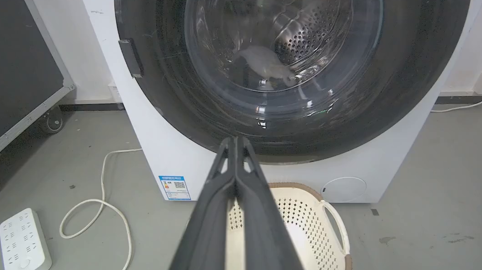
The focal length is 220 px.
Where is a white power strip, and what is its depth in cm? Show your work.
Position in the image: (27, 260)
Opposite edges: (3, 256), (45, 243)
Span in the image = √((45 - 3)² + (256 - 243)²) = 44 px
Real span ≈ 11.5 cm
Depth = focal length · real span / span in the image = 220 · 11.5 / 44 = 57.5 cm
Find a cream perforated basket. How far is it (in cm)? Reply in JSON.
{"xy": [324, 256], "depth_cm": 47.6}
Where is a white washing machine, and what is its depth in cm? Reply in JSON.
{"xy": [297, 60], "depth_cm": 41.3}
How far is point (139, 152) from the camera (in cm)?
89.1
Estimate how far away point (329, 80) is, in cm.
41.6
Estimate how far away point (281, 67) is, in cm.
42.5
